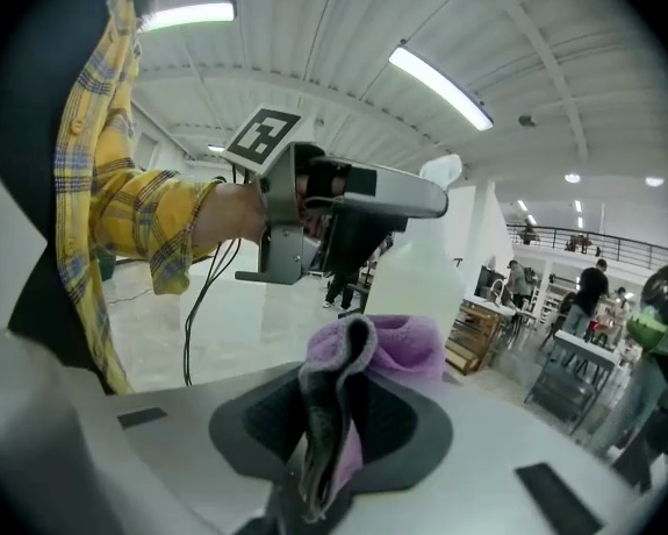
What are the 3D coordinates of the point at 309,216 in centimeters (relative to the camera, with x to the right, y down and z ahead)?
(-1.9, -4.1, 13.8)

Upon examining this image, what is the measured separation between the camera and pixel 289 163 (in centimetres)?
11.1

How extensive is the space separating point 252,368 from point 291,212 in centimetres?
141.0

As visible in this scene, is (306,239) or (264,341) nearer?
(306,239)

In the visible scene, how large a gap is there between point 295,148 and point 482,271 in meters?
3.36

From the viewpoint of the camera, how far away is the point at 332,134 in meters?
2.61

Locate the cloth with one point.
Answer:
[367,357]

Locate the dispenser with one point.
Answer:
(421,284)

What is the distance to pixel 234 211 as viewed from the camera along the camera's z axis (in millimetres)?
132

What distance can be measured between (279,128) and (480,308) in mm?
2421

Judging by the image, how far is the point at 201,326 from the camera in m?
1.26

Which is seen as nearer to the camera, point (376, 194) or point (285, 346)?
point (376, 194)

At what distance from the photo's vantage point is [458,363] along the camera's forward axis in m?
1.52

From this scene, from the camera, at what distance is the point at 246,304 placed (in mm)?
1384

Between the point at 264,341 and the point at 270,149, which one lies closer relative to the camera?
the point at 270,149

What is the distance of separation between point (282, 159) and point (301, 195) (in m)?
0.03

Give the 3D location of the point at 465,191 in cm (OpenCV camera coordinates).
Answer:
(249.7, -148.1, 276.9)

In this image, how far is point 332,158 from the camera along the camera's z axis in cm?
11.6

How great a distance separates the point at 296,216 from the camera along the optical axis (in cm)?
12.6
